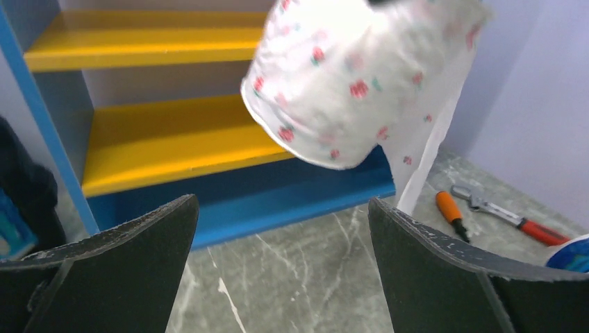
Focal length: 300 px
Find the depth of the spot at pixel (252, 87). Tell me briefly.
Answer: The spot at pixel (252, 87) has a depth from the camera of 7.5 inches.
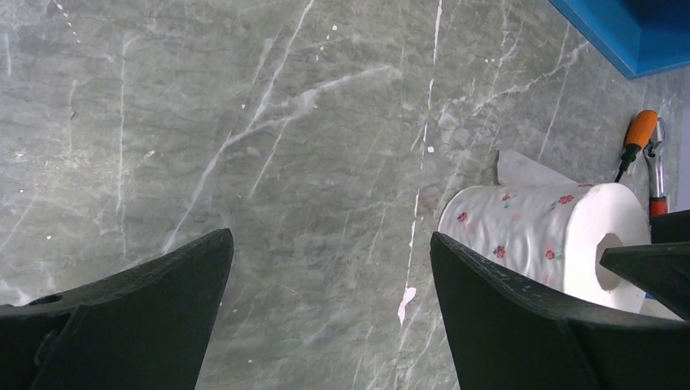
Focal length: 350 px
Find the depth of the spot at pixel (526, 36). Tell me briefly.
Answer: The spot at pixel (526, 36) has a depth from the camera of 15.1 inches.
